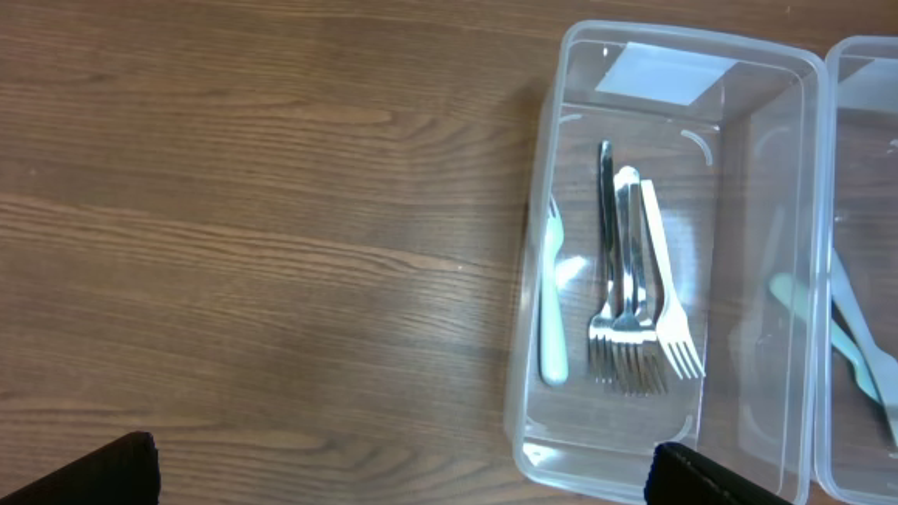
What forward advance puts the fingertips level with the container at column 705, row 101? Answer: 36.5 cm.
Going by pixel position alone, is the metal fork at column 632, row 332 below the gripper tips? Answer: No.
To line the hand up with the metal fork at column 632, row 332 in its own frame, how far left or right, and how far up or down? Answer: Right by 18.5 cm, then down by 14.6 cm.
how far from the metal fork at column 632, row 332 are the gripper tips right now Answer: 36.6 cm.
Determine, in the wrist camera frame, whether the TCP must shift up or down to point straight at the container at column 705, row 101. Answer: Up.
